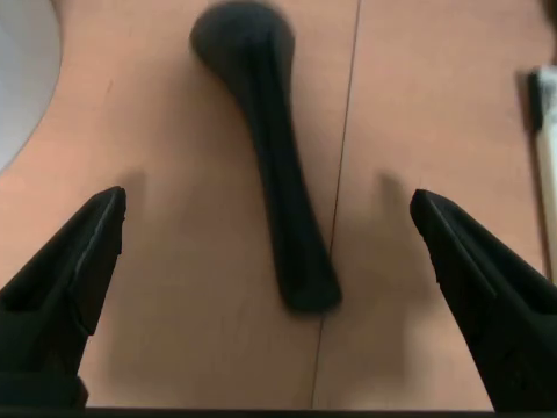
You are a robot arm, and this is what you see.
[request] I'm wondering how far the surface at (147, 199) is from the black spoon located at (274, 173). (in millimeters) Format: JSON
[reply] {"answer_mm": 57}
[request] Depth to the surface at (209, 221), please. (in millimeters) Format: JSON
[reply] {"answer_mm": 165}
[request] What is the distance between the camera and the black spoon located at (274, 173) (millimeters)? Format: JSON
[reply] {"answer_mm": 158}
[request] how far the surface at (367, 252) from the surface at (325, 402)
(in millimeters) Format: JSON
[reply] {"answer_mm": 63}
